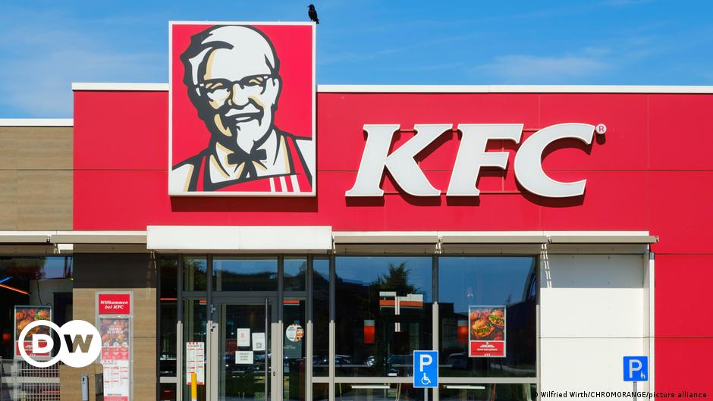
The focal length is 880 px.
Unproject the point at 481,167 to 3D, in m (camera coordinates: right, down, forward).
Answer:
(2.25, -0.59, 15.92)

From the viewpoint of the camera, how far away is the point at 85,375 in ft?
48.9

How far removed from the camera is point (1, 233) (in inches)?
630

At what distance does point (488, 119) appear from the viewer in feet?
52.5

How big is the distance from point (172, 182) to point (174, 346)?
3.01m

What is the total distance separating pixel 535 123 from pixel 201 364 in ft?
24.6

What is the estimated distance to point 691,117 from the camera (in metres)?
16.0

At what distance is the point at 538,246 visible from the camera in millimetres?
15602

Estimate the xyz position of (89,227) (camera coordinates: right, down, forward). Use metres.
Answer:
(-4.79, 0.48, 15.84)

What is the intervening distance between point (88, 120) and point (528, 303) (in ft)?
28.3

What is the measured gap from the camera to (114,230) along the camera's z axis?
15.9 meters

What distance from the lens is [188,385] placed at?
1606 centimetres

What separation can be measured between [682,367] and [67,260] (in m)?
11.4

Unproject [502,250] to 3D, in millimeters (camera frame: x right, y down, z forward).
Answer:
(2615, 897, 15828)

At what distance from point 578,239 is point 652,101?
3.00 metres

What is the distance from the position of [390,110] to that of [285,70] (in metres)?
2.02

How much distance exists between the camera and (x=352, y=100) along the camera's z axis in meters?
16.1

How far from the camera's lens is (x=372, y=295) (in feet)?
53.1
